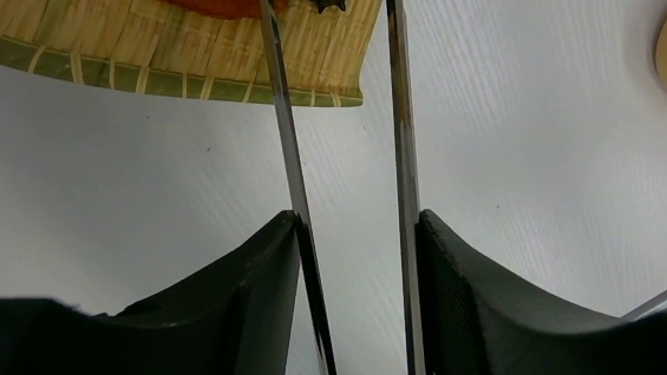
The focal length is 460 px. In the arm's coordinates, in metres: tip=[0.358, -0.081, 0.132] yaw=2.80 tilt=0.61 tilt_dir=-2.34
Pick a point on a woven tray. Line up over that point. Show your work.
Woven tray: pixel (65, 10)
Where the gripper would land: (300, 132)
Offset right in the image ≈ -0.099 m
Offset up in the image ≈ 0.067 m
Image right, in the arm's axes = (cos(yaw), sin(yaw)) = (cos(2.80), sin(2.80)) = (-0.942, 0.335)
Image up, in the arm's axes = (-sin(yaw), cos(yaw)) = (-0.335, -0.942)
Move = offset right × image right + offset up × image up = -0.099 × (-0.942, 0.335) + 0.067 × (-0.335, -0.942) = (0.071, -0.096) m
New position = tip + move = (0.358, -0.081) + (0.071, -0.096) = (0.429, -0.177) m
Length of the move = √(0.071² + (-0.096)²) = 0.119 m
Lined up before the move (within 0.02 m)? 0.119 ≥ 0.02, so no
